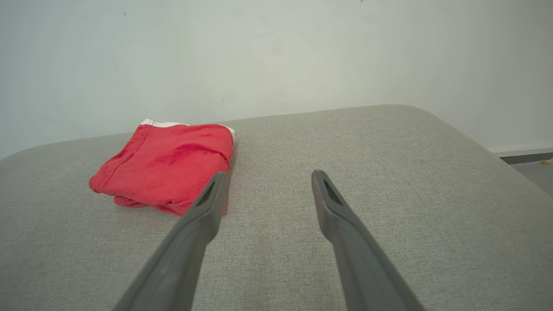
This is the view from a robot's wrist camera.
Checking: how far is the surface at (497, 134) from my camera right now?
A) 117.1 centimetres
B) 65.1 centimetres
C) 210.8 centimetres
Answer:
B
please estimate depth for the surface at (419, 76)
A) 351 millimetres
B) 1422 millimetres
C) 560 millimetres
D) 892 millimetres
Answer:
C
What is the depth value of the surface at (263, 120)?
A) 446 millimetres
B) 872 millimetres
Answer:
A
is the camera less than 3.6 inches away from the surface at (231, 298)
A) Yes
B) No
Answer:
B
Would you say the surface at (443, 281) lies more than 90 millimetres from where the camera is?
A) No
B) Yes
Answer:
B
